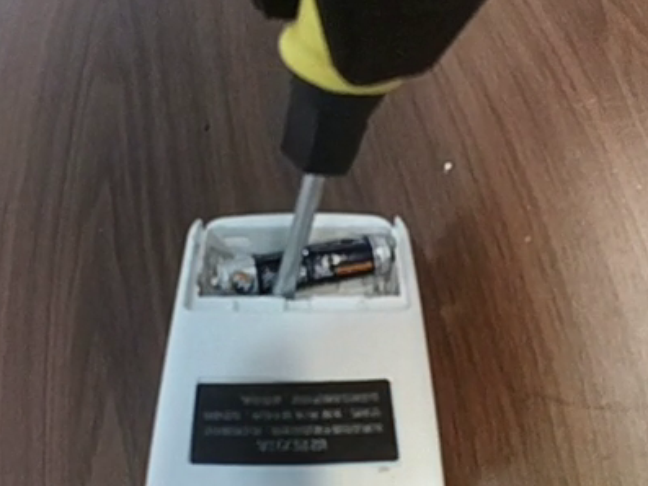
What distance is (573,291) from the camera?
124 millimetres

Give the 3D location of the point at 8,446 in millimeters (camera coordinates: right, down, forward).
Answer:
(-110, 71, 162)

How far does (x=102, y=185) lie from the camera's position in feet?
0.641

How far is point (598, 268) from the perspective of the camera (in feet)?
0.408

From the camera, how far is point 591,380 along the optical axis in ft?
0.376

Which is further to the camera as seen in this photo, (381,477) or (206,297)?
(206,297)

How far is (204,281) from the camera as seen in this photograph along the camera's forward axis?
12.4cm

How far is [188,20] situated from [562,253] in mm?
178

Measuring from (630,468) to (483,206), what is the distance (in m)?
0.075

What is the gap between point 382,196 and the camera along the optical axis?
0.153 m

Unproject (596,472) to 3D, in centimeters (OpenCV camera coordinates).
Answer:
(6.2, 5.0, 10.6)

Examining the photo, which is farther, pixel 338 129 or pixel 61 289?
pixel 61 289

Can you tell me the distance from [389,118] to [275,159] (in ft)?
0.124

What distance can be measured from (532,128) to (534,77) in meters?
0.019

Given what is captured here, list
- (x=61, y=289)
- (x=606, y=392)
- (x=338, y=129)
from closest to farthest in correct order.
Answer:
(x=338, y=129)
(x=606, y=392)
(x=61, y=289)

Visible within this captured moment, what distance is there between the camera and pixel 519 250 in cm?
13.3

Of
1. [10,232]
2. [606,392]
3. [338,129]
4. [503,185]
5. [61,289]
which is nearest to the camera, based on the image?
[338,129]

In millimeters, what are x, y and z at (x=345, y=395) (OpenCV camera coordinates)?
(4, 28, 99)

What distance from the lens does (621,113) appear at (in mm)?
138

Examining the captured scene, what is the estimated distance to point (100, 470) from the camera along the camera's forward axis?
147 mm

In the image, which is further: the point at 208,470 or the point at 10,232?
the point at 10,232

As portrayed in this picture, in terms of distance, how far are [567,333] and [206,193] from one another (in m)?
0.116

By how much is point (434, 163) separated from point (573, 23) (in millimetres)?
69
